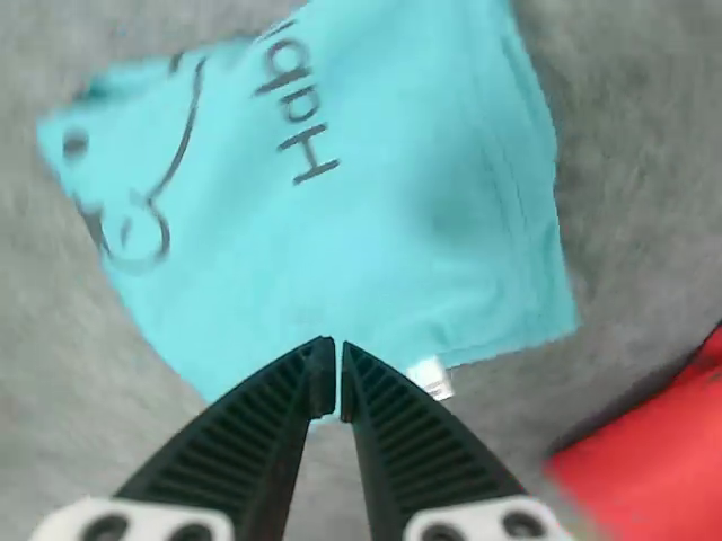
Is the red shirt near (653, 461) set back farther from the camera than the teal shirt near (339, 192)?
Yes

Can you tell how far the spot at pixel (675, 477) is from the camera? Reply in plain English.
From where the picture was taken, the spot at pixel (675, 477) is about 22.4 centimetres away.

Which of the spot at pixel (518, 497) and the spot at pixel (210, 127) is at the front, depth-wise? Reply in plain English.
Of the two, the spot at pixel (518, 497) and the spot at pixel (210, 127), the one nearest the camera is the spot at pixel (518, 497).

Estimate the distance from the camera to the spot at pixel (132, 517). Reply in plain English.
The image puts the spot at pixel (132, 517) at a depth of 7.0 centimetres.

For this image, determine the depth of the spot at pixel (129, 431). Reply in plain English.
In this image, the depth of the spot at pixel (129, 431) is roughly 24.0 centimetres.

